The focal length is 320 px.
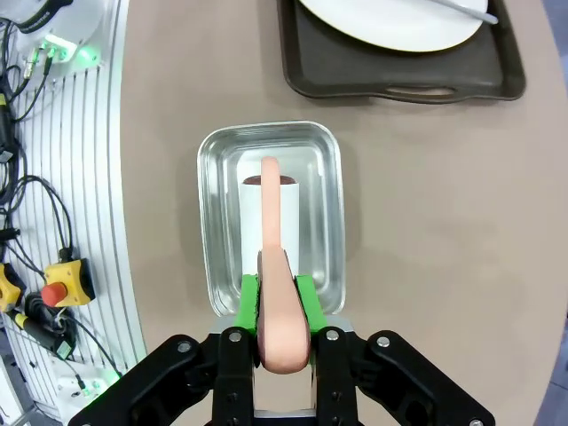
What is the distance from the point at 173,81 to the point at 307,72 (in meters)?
0.154

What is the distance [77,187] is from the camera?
0.506 metres

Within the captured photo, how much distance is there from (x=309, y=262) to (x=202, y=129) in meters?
0.186

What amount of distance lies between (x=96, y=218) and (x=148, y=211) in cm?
24.2

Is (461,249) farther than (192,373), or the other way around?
(461,249)

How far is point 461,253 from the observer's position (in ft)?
1.081

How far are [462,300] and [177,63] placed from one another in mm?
439

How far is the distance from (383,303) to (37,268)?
2.164ft

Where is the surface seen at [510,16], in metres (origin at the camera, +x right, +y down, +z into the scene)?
(0.308, -0.275, 0.295)

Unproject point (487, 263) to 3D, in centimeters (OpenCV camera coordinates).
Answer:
(24.2, 5.5, 32.8)

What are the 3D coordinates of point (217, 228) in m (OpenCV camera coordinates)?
(-0.068, 0.011, 0.320)

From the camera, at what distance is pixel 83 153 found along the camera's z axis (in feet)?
1.638

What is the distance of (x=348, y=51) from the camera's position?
0.317m

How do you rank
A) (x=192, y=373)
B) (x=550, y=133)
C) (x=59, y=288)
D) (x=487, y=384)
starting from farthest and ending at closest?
1. (x=59, y=288)
2. (x=487, y=384)
3. (x=550, y=133)
4. (x=192, y=373)

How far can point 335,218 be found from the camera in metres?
0.292

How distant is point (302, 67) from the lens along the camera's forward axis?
319 millimetres

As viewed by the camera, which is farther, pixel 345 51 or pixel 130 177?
pixel 130 177

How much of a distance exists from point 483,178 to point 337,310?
225 millimetres

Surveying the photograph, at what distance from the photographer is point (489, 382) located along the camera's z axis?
34.0cm

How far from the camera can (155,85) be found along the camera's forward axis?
1.102ft

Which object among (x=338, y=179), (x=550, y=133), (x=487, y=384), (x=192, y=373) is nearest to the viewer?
(x=192, y=373)

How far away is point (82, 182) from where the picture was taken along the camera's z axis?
50.4cm

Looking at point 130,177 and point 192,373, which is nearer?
point 192,373
